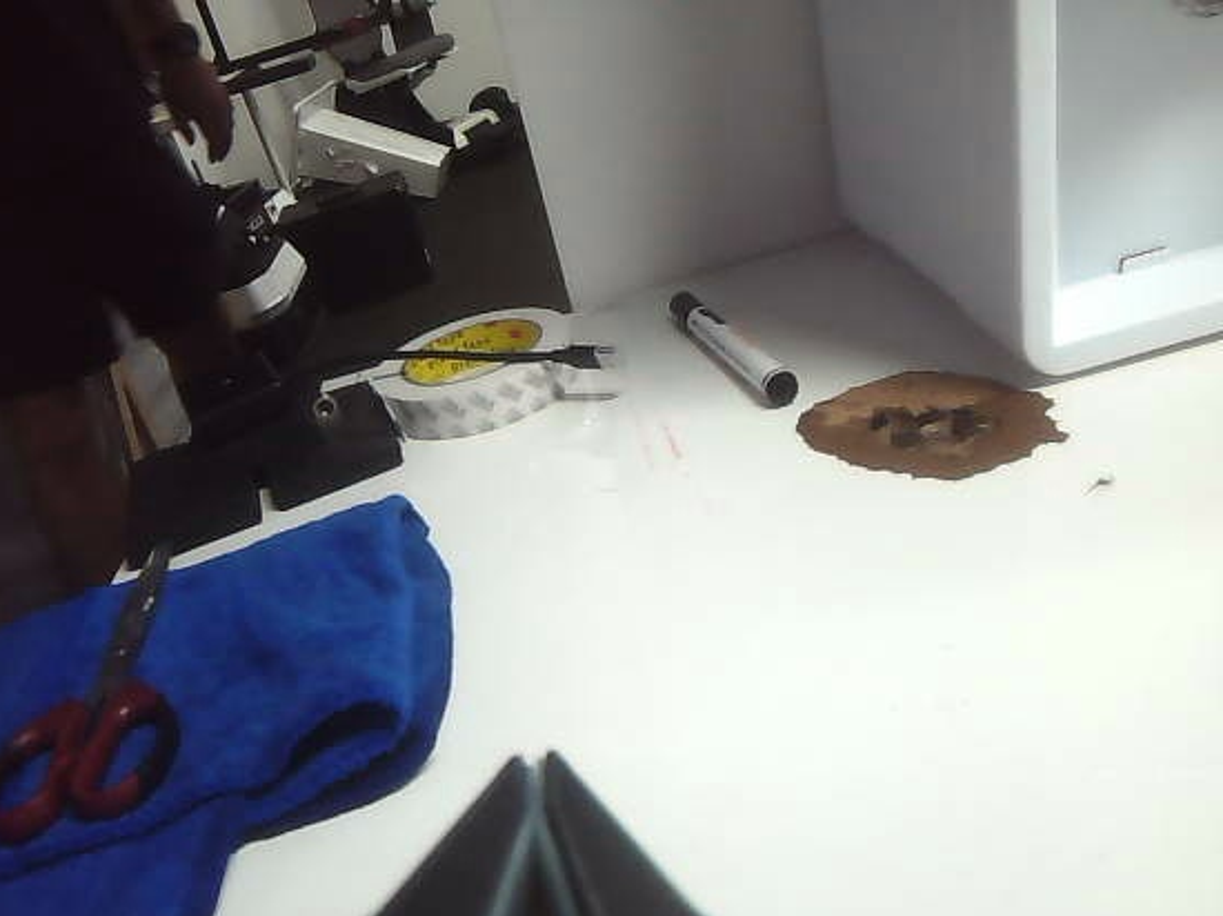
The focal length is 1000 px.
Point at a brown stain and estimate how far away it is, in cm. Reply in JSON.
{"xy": [923, 423], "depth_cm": 42.6}
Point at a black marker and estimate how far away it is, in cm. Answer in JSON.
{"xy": [692, 316], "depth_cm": 56.4}
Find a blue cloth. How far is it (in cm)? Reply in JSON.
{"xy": [296, 654], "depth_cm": 36.0}
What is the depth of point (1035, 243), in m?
0.387
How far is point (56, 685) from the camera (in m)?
0.410
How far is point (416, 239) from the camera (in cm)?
365.3
